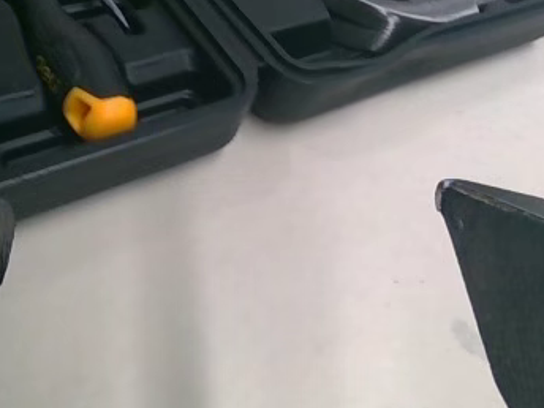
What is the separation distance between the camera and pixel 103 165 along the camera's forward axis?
0.573ft

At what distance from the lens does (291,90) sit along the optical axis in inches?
8.37

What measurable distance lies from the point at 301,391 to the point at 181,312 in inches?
1.47

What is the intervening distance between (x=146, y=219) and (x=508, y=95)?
168 mm

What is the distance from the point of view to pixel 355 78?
0.729 ft

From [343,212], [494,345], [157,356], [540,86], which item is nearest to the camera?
[494,345]

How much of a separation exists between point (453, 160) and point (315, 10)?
0.255 ft

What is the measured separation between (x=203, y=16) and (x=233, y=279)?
0.098m

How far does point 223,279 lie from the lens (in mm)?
181

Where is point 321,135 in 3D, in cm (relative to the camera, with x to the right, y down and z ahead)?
(1.7, -2.5, 22.4)

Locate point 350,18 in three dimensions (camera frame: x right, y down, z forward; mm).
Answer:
(32, -76, 251)

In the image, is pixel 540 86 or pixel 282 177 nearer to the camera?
pixel 282 177

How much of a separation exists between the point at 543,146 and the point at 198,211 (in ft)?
0.478

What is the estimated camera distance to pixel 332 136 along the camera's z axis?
0.225 metres

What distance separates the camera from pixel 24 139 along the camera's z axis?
7.19 inches

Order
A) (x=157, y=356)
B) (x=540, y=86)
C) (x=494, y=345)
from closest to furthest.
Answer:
(x=494, y=345), (x=157, y=356), (x=540, y=86)

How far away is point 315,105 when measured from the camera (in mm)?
220

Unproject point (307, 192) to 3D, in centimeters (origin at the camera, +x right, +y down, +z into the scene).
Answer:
(1.1, -0.4, 20.7)

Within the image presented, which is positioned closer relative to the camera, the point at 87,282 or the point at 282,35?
the point at 87,282

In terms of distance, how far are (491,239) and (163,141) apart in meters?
0.113

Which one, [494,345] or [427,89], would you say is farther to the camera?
[427,89]

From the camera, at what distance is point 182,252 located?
7.14 inches

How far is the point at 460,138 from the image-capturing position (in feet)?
0.801
